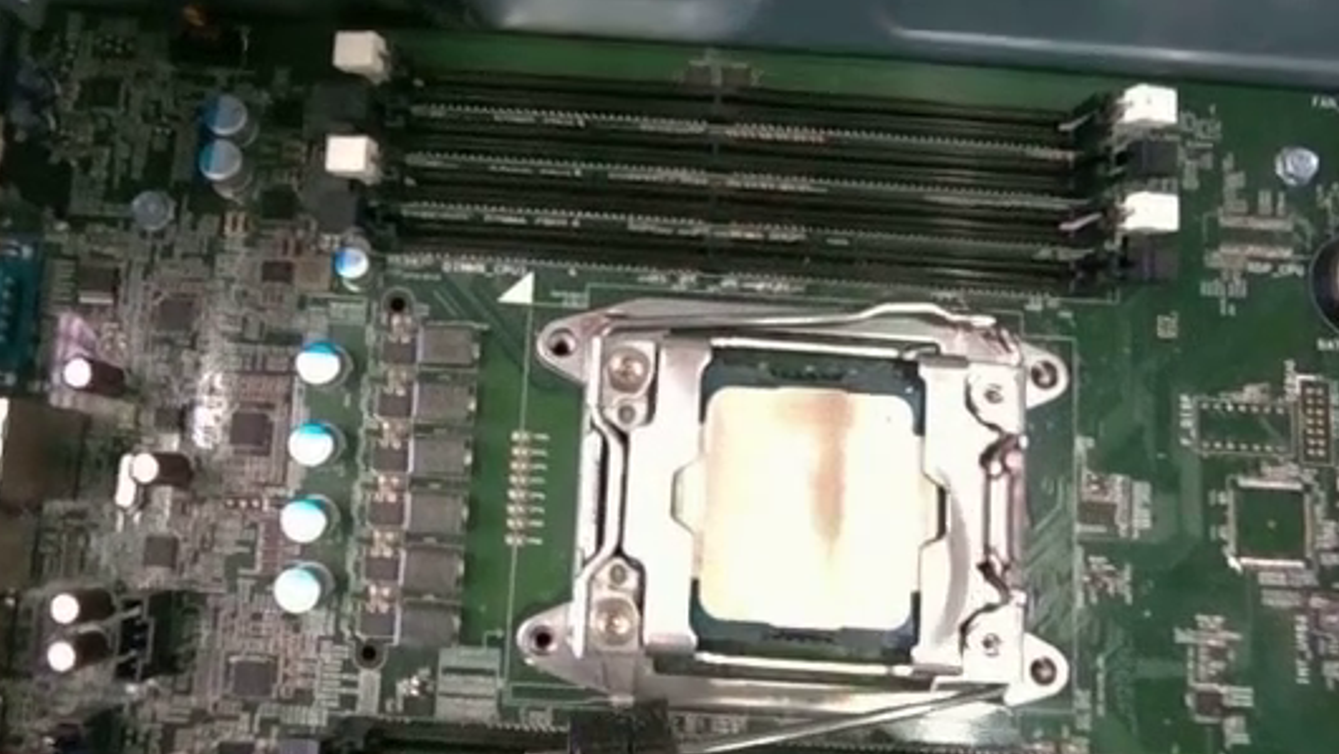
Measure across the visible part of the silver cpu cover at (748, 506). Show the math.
Real size ≈ 8.3 cm
Endpoints: (581, 503), (1025, 512)
Apparent size = √((1025 − 581)² + (512 − 503)²) = 444 px
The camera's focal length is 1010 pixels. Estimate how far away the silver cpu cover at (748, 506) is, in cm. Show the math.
Distance = focal length × real size / apparent size = 1010 × 8.3 / 444 = 18.9 cm
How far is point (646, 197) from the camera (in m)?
0.19
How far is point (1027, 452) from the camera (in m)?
0.19
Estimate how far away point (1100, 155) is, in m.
0.19
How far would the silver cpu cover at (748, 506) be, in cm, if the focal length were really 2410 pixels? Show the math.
Distance = focal length × real size / apparent size = 2410 × 8.3 / 444 = 45.1 cm
